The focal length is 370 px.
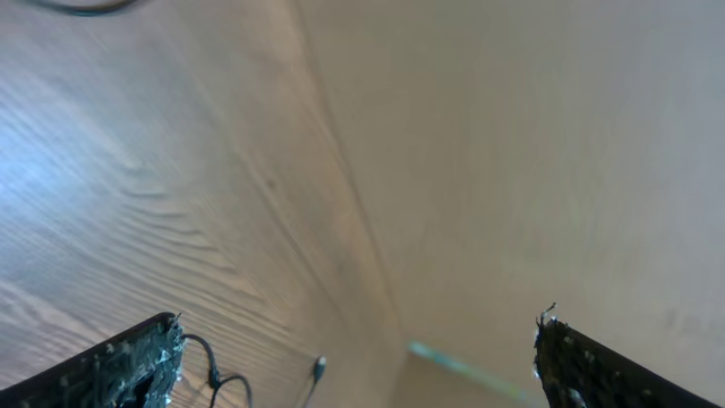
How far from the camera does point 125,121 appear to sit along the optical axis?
29.7 centimetres

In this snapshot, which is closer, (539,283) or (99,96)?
(99,96)

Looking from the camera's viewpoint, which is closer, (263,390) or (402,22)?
(402,22)

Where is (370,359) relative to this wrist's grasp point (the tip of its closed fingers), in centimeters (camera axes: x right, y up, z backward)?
(2.0, -37.1, -86.3)

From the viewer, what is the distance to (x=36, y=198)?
25.9 centimetres

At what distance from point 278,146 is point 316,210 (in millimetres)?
142

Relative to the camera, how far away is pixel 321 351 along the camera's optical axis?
0.701 m

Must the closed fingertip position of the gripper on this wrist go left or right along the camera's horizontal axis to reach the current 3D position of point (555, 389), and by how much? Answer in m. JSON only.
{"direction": "right", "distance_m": 0.046}

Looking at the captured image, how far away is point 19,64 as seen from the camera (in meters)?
0.235

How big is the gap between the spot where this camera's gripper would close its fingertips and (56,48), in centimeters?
29.4

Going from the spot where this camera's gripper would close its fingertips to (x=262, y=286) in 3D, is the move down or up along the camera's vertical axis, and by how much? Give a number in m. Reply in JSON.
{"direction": "down", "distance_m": 0.077}

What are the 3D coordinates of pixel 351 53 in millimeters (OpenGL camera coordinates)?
(-15, 186, -453)

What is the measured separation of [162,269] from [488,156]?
0.400 m

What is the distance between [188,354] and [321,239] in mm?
255

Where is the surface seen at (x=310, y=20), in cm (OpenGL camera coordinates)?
(-6.4, 22.1, -44.2)

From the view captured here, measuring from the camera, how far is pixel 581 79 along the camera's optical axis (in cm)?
35.2

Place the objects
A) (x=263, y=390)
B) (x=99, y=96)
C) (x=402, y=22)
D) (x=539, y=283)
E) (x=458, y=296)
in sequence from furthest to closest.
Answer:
(x=458, y=296) > (x=539, y=283) > (x=263, y=390) > (x=402, y=22) > (x=99, y=96)

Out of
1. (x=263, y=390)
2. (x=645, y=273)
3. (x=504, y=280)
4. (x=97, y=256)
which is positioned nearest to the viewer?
(x=97, y=256)

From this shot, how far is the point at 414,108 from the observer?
0.474 m

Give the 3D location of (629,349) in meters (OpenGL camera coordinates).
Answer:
(0.481, -0.263, -0.660)

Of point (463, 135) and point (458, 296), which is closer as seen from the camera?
point (463, 135)

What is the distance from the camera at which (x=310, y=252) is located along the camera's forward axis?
58.7cm

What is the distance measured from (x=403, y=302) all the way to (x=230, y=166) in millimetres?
708

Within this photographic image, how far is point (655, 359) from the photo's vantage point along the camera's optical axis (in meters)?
0.646

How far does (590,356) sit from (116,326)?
38.4 centimetres

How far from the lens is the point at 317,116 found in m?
0.520

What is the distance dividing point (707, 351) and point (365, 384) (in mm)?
709
